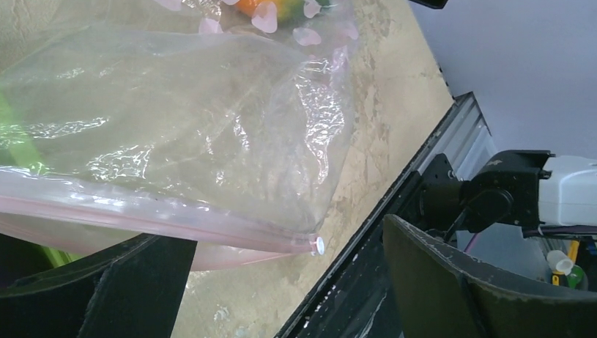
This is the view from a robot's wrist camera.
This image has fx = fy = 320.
1. Estimate depth: pixel (529, 248). Answer in cm. Roughly is fine. Reply in plain English.
Estimated at 63 cm.
2. what is distance between pixel (288, 265) and pixel (52, 157)
Answer in cm. Roughly is fine. Reply in plain English.
Straight line: 20 cm.
3. I'm trying to tell which is farther from the camera, pixel (449, 177) or pixel (161, 22). Reply in plain English.
Pixel (449, 177).
4. What is the distance between the camera and pixel (171, 227), in cm? Roughly is fine. Reply in plain English.
12 cm, roughly.
5. Distance from camera: which is greater, pixel (162, 159) or pixel (52, 157)? Reply in plain English.
That's pixel (162, 159).
6. Estimate the distance between the camera and pixel (288, 265). Answer in cm. Roughly is fine. Reply in plain English.
30 cm or so.
7. Please estimate how far pixel (161, 22) lies from pixel (529, 248). Answer in cm. Roughly is fine. Reply in plain English.
About 75 cm apart.
